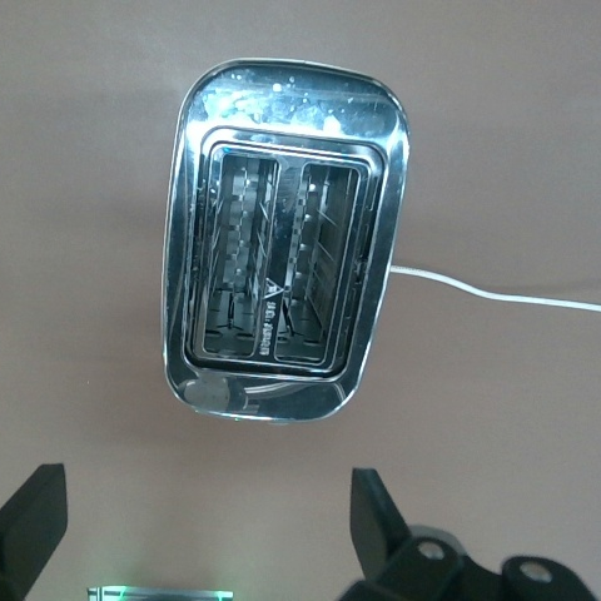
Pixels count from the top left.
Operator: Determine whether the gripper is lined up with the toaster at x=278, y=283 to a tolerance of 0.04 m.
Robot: No.
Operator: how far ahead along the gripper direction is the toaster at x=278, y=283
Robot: Approx. 0.181 m.
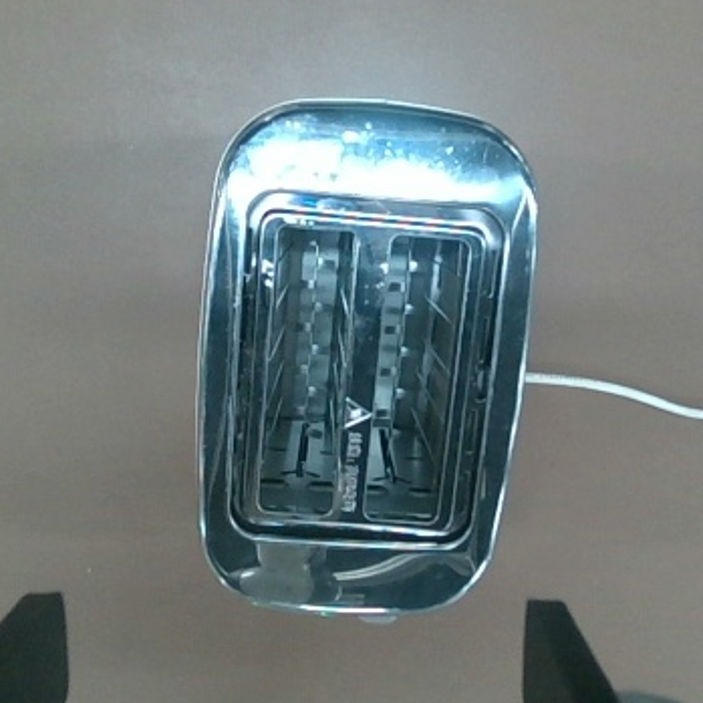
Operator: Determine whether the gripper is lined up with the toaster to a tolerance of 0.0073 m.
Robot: No.
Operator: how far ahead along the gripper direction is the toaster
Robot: Approx. 0.211 m.
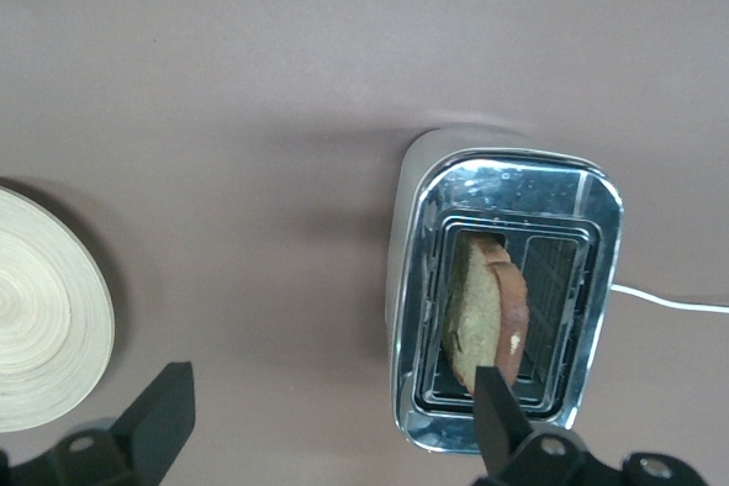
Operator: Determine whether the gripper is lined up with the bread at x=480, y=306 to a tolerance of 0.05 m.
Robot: No.
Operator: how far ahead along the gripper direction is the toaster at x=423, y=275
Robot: Approx. 0.185 m.
